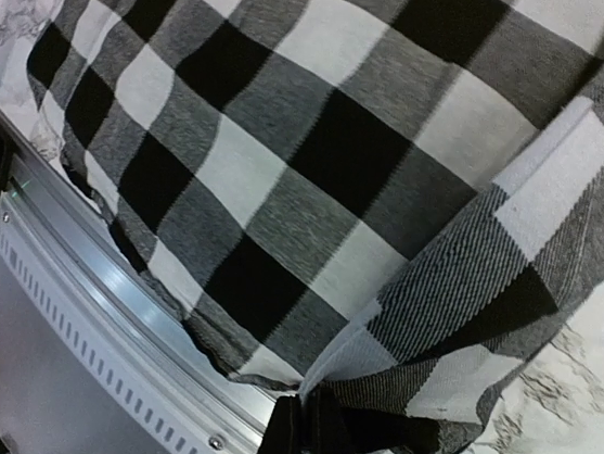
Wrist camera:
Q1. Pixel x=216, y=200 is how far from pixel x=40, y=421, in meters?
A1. 0.364 meters

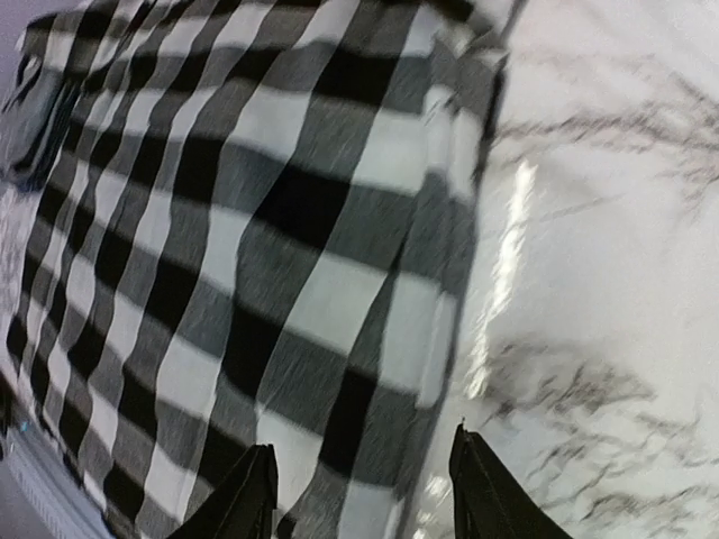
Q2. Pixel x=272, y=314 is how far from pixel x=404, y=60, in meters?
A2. 0.148 meters

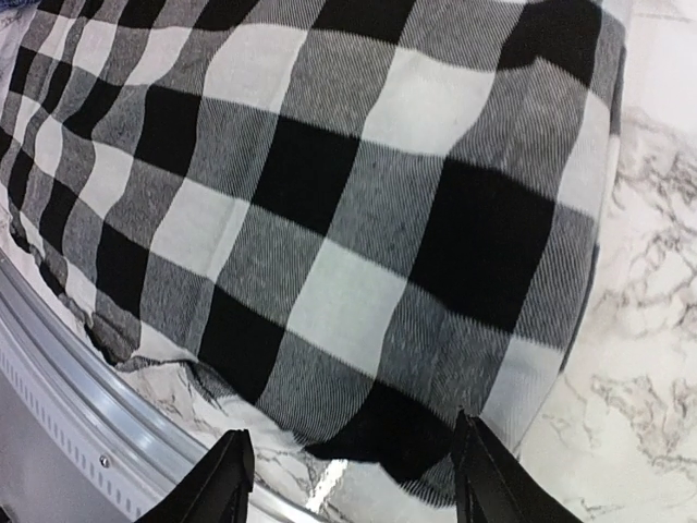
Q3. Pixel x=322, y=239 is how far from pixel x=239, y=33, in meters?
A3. 0.105 meters

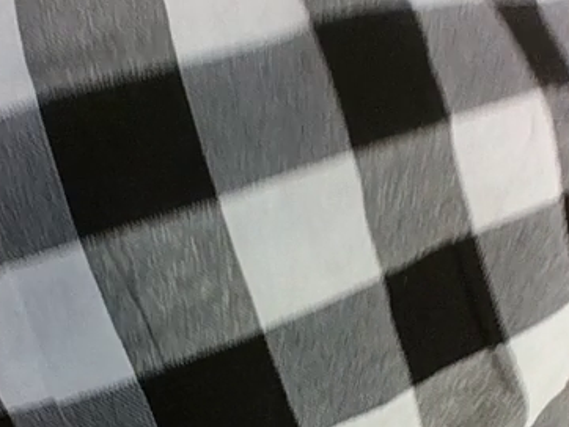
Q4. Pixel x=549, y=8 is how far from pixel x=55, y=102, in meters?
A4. 0.193 meters

